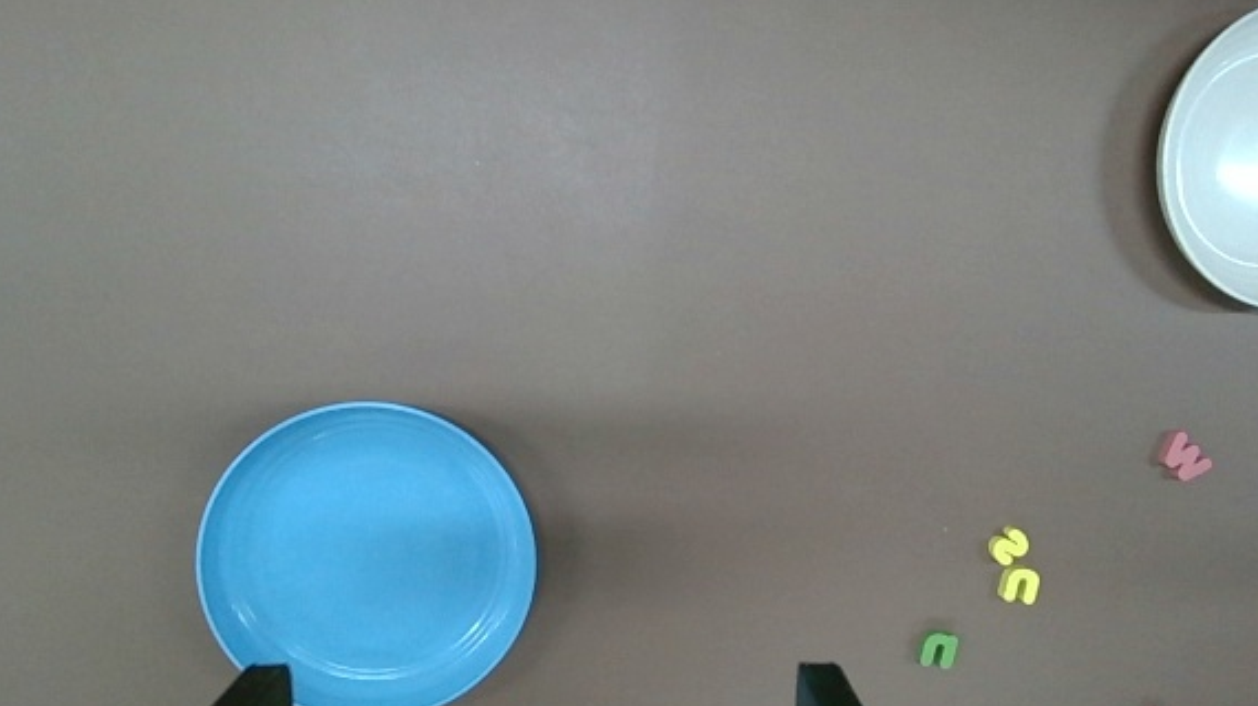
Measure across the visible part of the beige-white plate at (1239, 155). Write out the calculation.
Actual size ~ 16.9 cm
Edge pixels: (1228, 27), (1228, 296)
Size in pixels = 296 - 27 = 269 px
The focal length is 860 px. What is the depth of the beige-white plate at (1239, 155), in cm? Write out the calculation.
Depth = focal length * actual size / size in pixels = 860 * 16.9 / 269 = 54.0 cm
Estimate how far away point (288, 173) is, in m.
0.500
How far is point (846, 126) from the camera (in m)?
0.530
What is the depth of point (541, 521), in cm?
54.1
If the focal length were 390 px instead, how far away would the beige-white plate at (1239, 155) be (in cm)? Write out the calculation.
Depth = focal length * actual size / size in pixels = 390 * 16.9 / 269 = 24.5 cm
